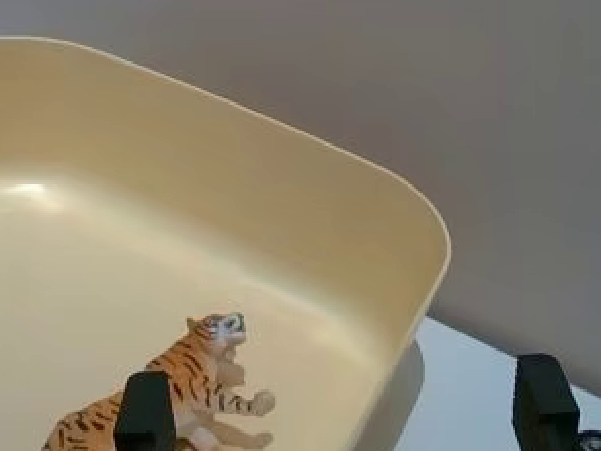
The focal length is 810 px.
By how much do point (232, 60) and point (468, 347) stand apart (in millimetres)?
175

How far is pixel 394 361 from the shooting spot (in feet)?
0.928

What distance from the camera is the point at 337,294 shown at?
370 millimetres

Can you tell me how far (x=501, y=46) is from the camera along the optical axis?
1.063 feet

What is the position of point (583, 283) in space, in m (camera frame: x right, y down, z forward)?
(0.128, 0.027, 0.361)

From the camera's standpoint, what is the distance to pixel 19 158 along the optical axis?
15.84 inches

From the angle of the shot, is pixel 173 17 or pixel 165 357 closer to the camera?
pixel 165 357

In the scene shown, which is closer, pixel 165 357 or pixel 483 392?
pixel 165 357

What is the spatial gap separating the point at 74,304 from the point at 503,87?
0.677 feet

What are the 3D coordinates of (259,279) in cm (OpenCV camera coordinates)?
(-1.9, 2.5, 38.1)

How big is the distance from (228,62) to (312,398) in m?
0.162

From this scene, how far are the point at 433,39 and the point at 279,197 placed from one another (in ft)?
0.314

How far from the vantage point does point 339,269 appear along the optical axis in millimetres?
365

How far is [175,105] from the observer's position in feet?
1.187

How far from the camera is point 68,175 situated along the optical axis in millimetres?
404

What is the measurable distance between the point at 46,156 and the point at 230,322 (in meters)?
0.137

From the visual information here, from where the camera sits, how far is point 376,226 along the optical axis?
1.129 ft

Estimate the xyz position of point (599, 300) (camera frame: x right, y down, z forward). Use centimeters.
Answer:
(13.6, 3.4, 36.1)

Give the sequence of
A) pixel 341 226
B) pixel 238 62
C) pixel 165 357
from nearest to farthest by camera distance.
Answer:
pixel 165 357 < pixel 341 226 < pixel 238 62

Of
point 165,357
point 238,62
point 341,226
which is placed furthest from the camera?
point 238,62

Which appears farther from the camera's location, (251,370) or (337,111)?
(337,111)

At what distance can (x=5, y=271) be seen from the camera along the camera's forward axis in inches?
14.27

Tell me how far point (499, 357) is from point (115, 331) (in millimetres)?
174
